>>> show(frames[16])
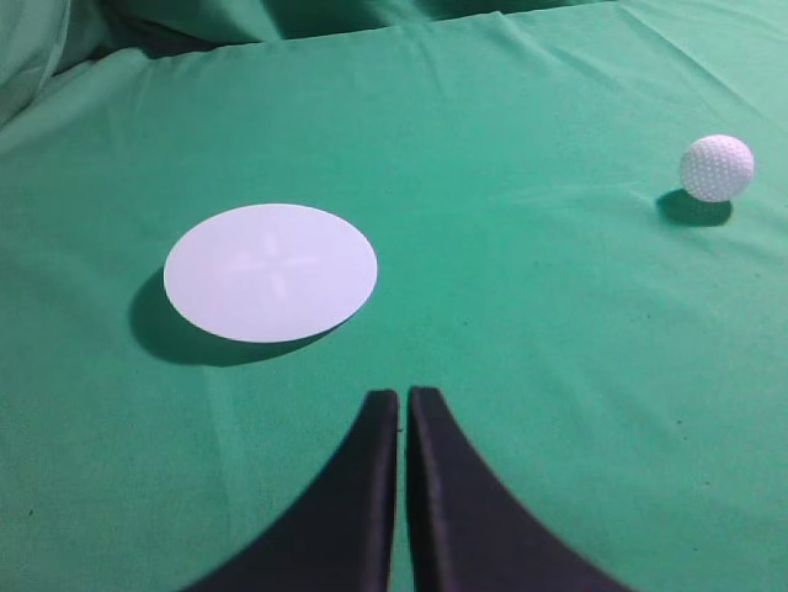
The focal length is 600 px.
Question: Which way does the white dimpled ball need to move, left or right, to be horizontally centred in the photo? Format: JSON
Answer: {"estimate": "left"}

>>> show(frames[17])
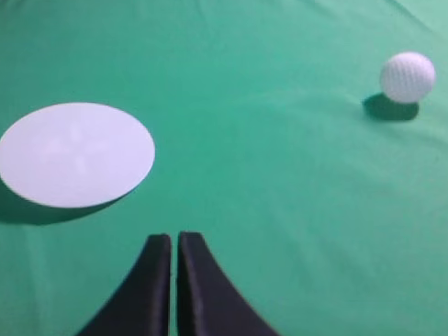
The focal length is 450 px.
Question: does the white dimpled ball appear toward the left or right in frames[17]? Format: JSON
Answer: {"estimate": "right"}

